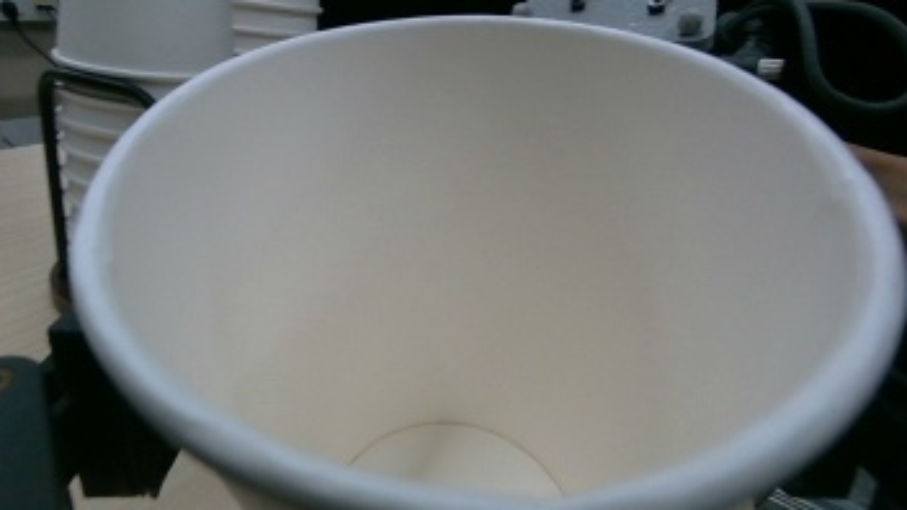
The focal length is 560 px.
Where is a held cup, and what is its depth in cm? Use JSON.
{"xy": [490, 269], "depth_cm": 14.1}
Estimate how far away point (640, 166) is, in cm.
10.0
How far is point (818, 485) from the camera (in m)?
0.069
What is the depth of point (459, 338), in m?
0.154
